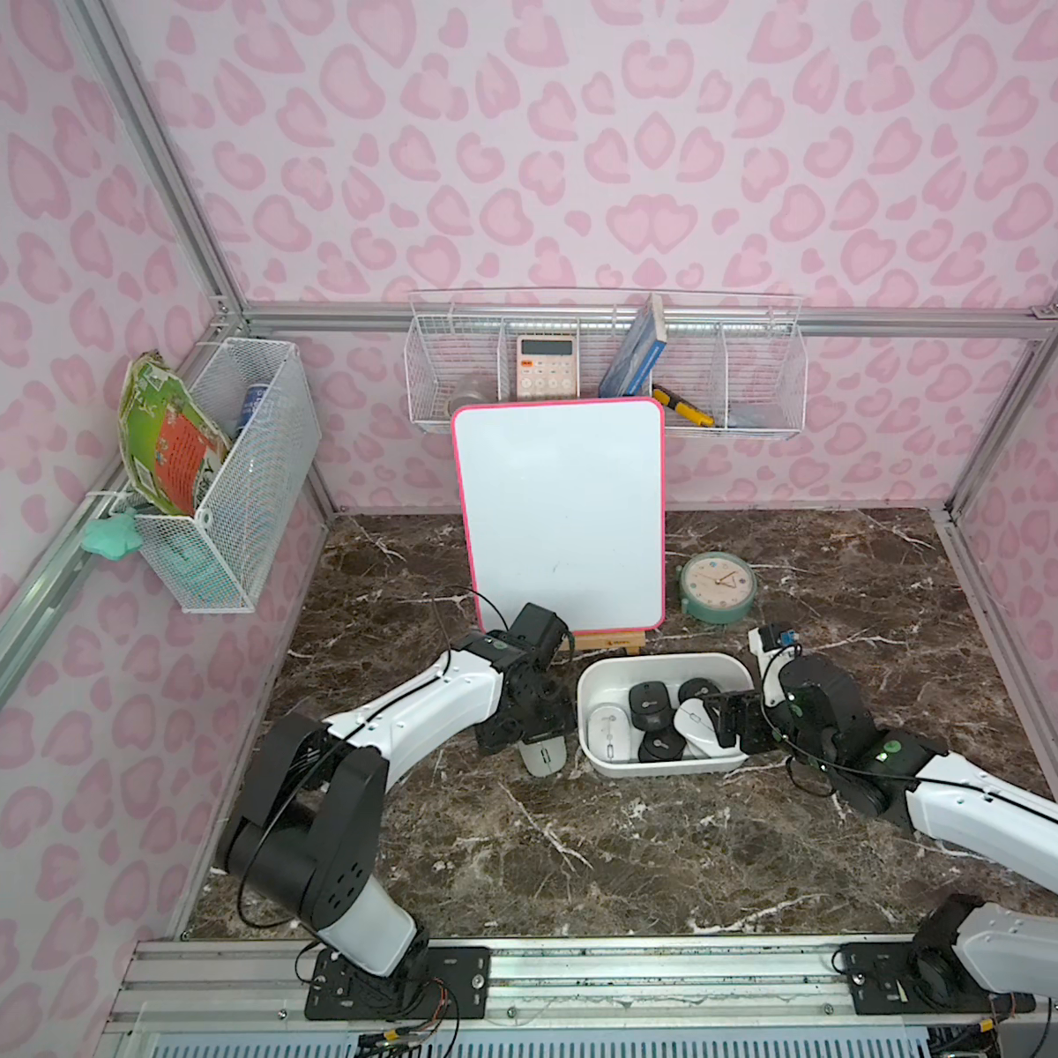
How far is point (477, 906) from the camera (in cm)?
80.5
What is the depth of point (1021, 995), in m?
0.59
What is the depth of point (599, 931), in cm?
78.9
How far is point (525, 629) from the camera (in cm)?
74.3
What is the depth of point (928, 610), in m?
1.08
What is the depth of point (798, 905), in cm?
80.4
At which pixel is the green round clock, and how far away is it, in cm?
(717, 587), 108.3 cm
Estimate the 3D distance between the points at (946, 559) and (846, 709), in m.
0.65
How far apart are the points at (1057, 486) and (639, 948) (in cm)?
90.5
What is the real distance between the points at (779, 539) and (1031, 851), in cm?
74.1
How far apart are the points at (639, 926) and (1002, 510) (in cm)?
91.3
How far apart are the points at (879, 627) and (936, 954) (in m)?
0.51
